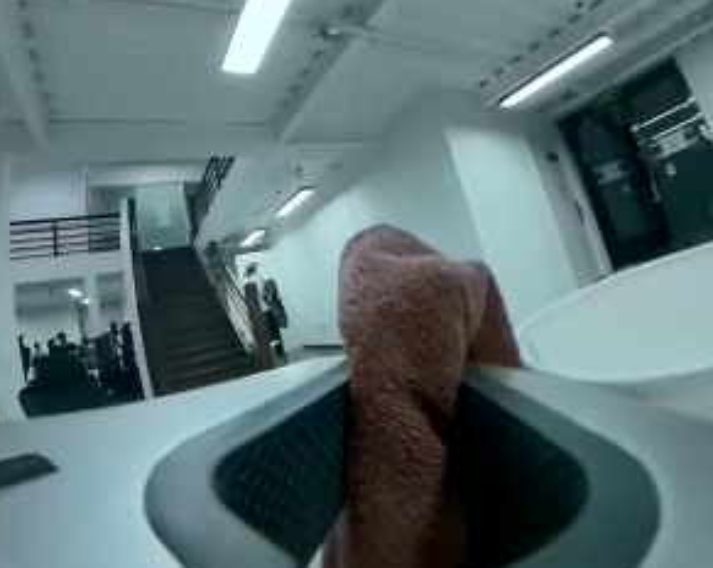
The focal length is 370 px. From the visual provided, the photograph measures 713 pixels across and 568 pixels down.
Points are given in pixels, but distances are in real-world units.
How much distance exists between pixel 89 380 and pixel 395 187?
302.4 centimetres

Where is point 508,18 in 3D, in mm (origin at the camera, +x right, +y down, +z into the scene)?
(1152, -2001, 2183)

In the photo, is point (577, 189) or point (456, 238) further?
point (577, 189)

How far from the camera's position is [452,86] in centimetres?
315.0

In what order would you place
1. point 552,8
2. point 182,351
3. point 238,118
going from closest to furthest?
point 552,8 → point 238,118 → point 182,351

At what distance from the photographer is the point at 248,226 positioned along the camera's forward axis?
16.531 ft

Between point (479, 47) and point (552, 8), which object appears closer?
point (552, 8)

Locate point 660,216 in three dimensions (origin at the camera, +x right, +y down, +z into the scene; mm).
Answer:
(3388, -578, 3304)

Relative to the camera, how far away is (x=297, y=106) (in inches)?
107.81

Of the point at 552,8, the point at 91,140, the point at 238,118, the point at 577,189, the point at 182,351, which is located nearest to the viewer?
the point at 552,8

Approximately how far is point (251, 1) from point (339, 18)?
926 mm

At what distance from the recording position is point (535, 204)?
11.427 ft

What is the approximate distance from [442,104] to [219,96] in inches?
78.35

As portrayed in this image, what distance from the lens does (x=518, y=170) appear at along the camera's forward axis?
3.46 m

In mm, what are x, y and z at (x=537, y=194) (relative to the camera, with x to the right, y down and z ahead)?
(1919, -886, 3539)

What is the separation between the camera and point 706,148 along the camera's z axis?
265.4 cm

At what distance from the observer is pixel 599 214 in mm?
3871

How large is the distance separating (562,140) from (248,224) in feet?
14.17

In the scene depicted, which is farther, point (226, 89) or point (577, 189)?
point (577, 189)

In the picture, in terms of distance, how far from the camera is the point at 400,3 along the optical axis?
191.7 centimetres

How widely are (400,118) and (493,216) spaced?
1.36 meters

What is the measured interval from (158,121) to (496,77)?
3.16 m

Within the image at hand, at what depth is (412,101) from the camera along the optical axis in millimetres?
3210
